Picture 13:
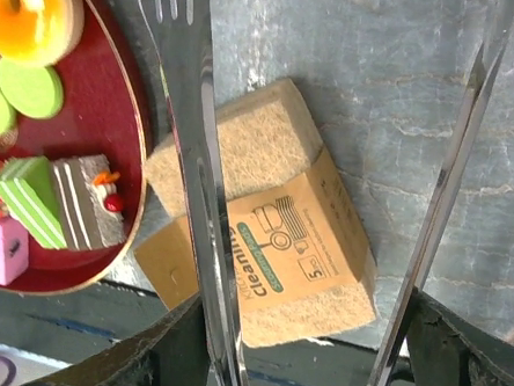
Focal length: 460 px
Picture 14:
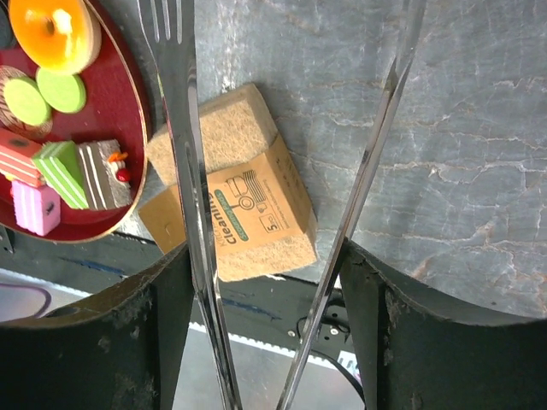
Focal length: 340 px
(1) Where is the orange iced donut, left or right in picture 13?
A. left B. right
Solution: A.
